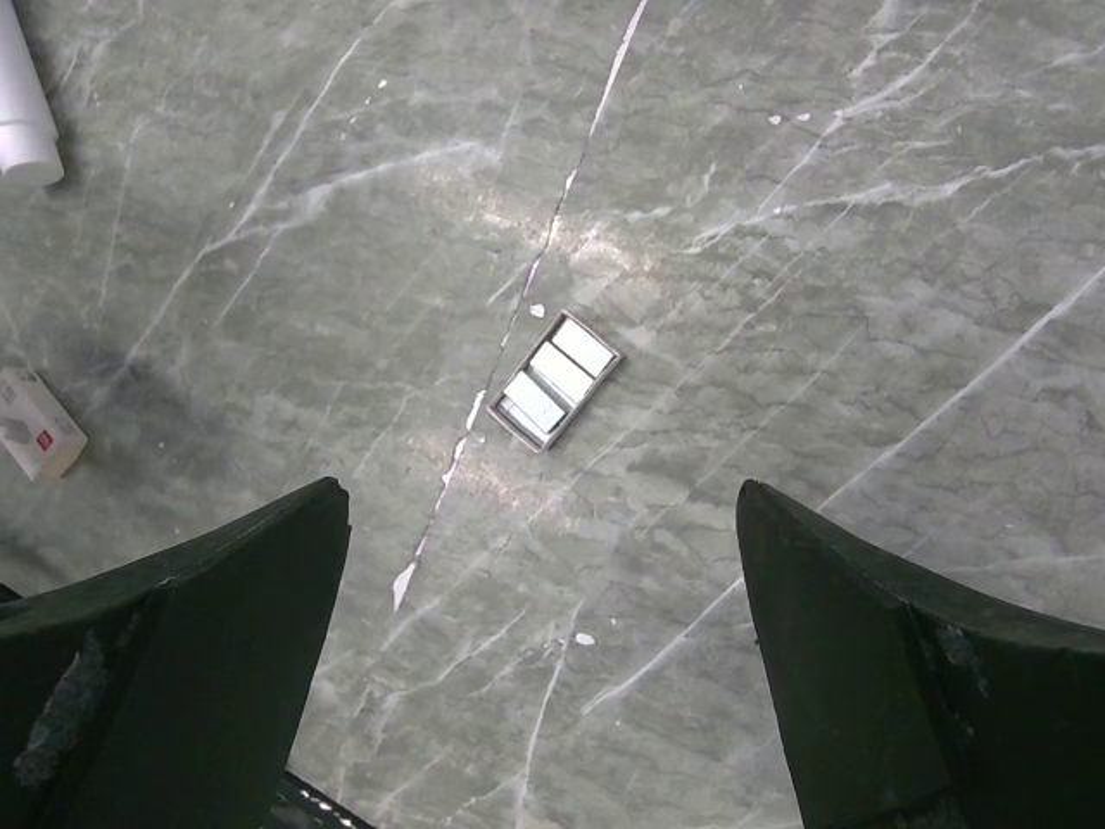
**Question:** Estimate the small pale-rimmed box at (x=561, y=372)'s real width, not how big it looks in the image. (Unit: cm) Tell me briefly.
**Answer:** Side to side, the width of the small pale-rimmed box at (x=561, y=372) is about 3.2 centimeters.

**Question:** Check the length of the small pale-rimmed box at (x=561, y=372). (Unit: cm) Tell me briefly.
**Answer:** At its longest, the small pale-rimmed box at (x=561, y=372) measures roughly 5.6 centimeters.

**Question:** Work out how far the smooth white cylinder is from the camera's viewpoint. (Unit: cm) Tell me briefly.
**Answer:** In camera coordinates, the smooth white cylinder has a depth of 33.1 centimeters.

